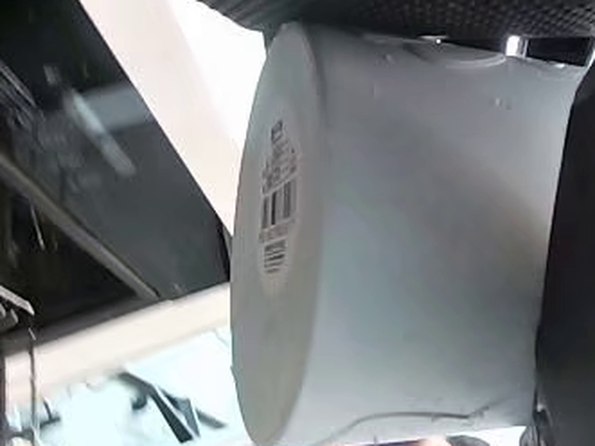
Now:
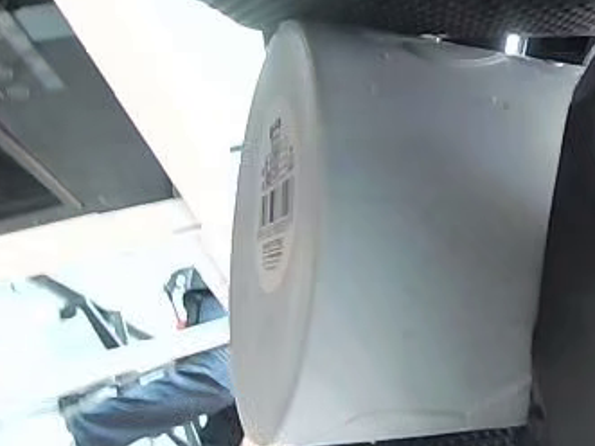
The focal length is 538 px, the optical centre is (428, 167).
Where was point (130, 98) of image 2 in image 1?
[205, 173]
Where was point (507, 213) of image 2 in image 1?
moved
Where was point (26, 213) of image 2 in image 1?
[100, 307]
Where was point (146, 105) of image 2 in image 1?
[221, 179]
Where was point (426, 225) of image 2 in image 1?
moved
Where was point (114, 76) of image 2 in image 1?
[188, 151]
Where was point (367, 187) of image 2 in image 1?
moved
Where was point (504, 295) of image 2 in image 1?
moved
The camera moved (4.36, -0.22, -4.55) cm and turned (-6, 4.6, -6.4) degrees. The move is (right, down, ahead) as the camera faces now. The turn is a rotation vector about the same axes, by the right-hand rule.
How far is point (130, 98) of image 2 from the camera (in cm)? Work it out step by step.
Same point in image 1: (205, 173)
Lens distortion: small
With the camera's turn undone = (205, 173) rotated by (6, -4.6, 6.4) degrees = (155, 87)
Parallax in x = 155 − 130 = 25 px
Pixels from centre = 155 − 428 = -273 px
Depth = (focal length × move right − pixels from centre × move ahead) / parallax = (538 × 4.36 − (-273) × (-4.55)) / 25 = (2345.68 − 1242.15) / 25 = 1103.53 / 25 = 44.1 cm
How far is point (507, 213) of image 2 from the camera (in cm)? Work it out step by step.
Same point in image 1: it moved, so can't triangulate
Depth by eye ≈ 7.2 cm
